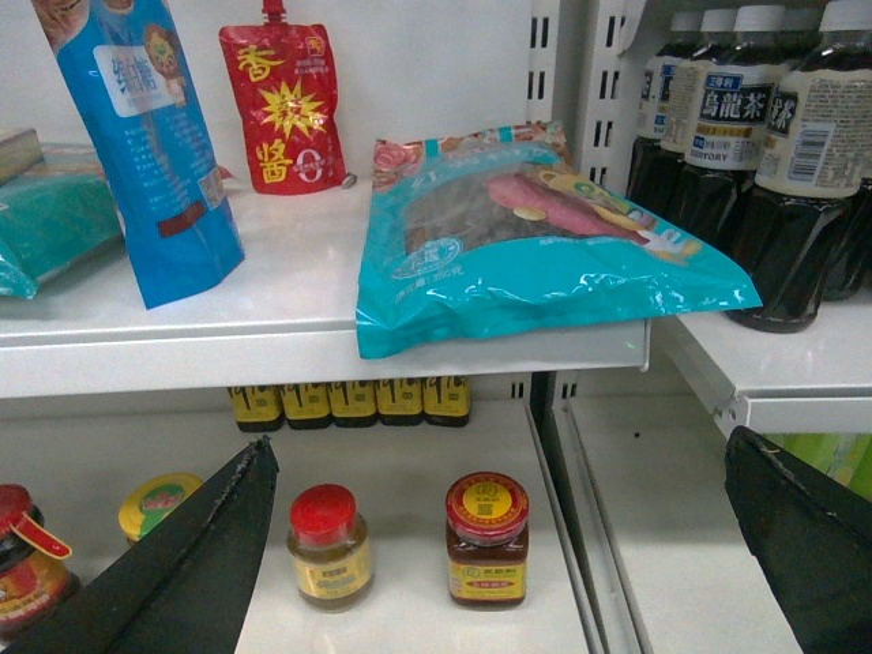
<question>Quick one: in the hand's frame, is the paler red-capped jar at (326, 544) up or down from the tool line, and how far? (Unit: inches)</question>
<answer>11.8 inches down.</answer>
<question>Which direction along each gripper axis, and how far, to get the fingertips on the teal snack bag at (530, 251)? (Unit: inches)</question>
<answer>1.5 inches right, 1.5 inches down, 7.9 inches forward.</answer>
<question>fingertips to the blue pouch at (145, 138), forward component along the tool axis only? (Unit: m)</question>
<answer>0.235 meters.</answer>
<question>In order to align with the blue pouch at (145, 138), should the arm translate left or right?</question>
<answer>Left.</answer>
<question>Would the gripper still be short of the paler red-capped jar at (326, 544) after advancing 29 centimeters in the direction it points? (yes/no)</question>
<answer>No.</answer>
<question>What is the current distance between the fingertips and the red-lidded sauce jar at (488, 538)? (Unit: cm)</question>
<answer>36.5 centimeters.</answer>
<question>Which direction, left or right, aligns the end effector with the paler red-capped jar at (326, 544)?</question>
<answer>Left.</answer>
